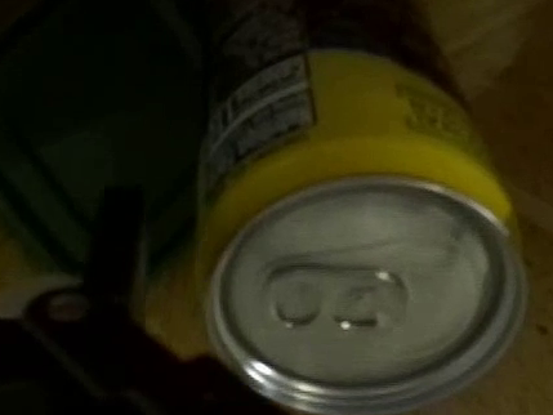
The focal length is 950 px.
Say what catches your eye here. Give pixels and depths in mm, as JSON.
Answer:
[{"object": "dark green container lid", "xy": [89, 89], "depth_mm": 248}, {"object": "yellow drink can", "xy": [368, 295], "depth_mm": 167}]

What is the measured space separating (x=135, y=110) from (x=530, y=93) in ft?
0.40

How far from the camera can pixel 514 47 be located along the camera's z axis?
29.5 cm

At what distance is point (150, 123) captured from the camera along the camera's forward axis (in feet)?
0.83

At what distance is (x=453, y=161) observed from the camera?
0.15 meters

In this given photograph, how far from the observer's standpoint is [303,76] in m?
0.17

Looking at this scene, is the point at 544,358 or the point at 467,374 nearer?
the point at 467,374

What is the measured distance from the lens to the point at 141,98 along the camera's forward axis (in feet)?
0.82

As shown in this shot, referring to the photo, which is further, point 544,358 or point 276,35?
point 544,358

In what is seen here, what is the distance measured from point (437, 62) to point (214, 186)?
0.172 feet

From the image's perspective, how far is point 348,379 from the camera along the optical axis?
7.04 inches

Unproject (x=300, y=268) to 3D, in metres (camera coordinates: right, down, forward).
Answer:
(0.004, 0.010, 0.164)

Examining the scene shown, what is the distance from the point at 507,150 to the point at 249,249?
150mm

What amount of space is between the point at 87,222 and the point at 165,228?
22mm

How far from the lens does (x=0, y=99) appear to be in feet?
0.81

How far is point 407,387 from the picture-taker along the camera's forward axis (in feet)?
0.58

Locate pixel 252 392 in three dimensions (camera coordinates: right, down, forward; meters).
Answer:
(-0.003, 0.018, 0.097)
